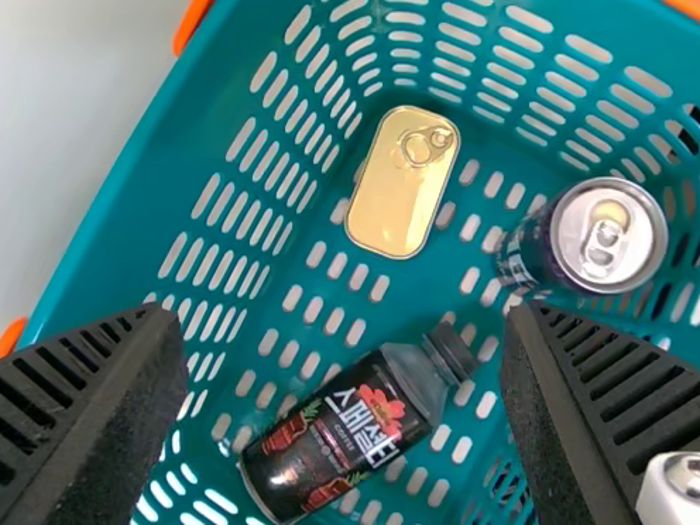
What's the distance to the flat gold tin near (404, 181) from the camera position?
Estimated at 36.5 centimetres.
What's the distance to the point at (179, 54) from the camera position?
Estimated at 22.4 centimetres.
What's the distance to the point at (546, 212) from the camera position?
Estimated at 26.0 centimetres.
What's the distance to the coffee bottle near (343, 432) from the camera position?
Estimated at 33.6 centimetres.
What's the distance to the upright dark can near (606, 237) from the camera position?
Estimated at 25.1 centimetres.
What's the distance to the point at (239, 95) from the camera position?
Estimated at 26.1 centimetres.
